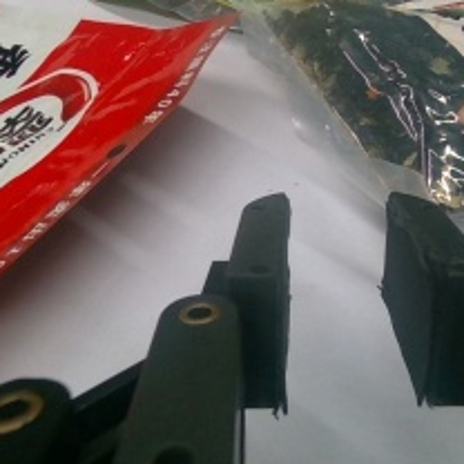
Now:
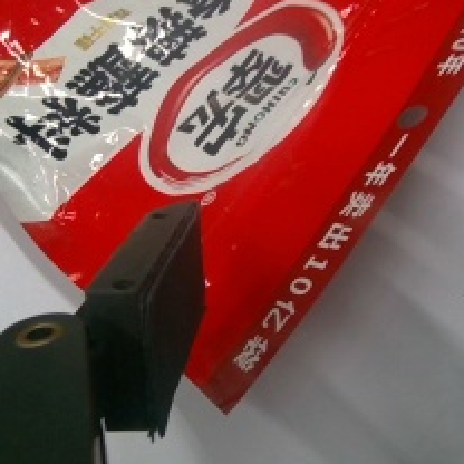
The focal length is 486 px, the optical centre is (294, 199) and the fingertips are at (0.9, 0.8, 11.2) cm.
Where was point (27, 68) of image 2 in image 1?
out of view
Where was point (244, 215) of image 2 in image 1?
out of view
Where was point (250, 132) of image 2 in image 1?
[3, 166]
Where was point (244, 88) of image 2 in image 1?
[10, 134]
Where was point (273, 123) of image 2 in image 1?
[22, 159]
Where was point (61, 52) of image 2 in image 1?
out of view
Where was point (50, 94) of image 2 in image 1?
out of view
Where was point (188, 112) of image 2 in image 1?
out of view
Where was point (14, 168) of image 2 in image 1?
out of view
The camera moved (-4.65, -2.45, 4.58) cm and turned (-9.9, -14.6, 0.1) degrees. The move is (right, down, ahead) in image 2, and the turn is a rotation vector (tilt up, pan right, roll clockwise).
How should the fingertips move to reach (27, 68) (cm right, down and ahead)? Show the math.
Match in image 1: out of view, so can't triangulate
Estimated depth ≈ 18.7 cm
Right of the camera = (x - centre x) · depth / focal length = (27 - 294) · 18.7 / 486 = -10.3 cm
Down from the camera = (y - centre y) · depth / focal length = (68 - 199) · 18.7 / 486 = -5.0 cm
From the fingertips = (right, down, depth) - fingertips = (-10.3, -5.0, 18.7) - (0.9, 0.8, 11.2) = (-11.2, -5.8, 7.5) cm
Would closing now pinch that exact spot? no
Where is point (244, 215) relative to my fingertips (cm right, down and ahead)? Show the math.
Match in image 1: out of view, so can't triangulate
Estimated depth ≈ 13.6 cm
Right of the camera = (x - centre x) · depth / focal length = (244 - 294) · 13.6 / 486 = -1.4 cm
Down from the camera = (y - centre y) · depth / focal length = (215 - 199) · 13.6 / 486 = 0.4 cm
From the fingertips = (right, down, depth) - fingertips = (-1.4, 0.4, 13.6) - (0.9, 0.8, 11.2) = (-2.3, -0.4, 2.4) cm
Would closing now pinch that exact spot? no
